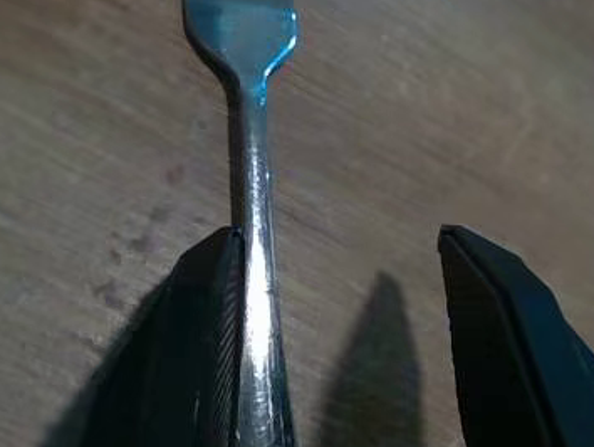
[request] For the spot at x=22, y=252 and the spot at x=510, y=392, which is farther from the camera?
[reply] Between the spot at x=22, y=252 and the spot at x=510, y=392, the one lying at greater depth is the spot at x=22, y=252.
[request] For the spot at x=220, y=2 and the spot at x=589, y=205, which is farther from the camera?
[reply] Between the spot at x=220, y=2 and the spot at x=589, y=205, the one lying at greater depth is the spot at x=589, y=205.
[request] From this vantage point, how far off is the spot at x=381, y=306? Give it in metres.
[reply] Along the camera's viewing axis, the spot at x=381, y=306 is 0.124 metres out.
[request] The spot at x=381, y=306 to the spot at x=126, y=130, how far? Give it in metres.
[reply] The straight-line distance between the spot at x=381, y=306 and the spot at x=126, y=130 is 0.054 metres.
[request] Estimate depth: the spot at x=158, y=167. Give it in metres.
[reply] The camera is separated from the spot at x=158, y=167 by 0.116 metres.
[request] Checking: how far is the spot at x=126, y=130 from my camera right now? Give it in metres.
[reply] Relative to the camera, the spot at x=126, y=130 sits at a depth of 0.115 metres.
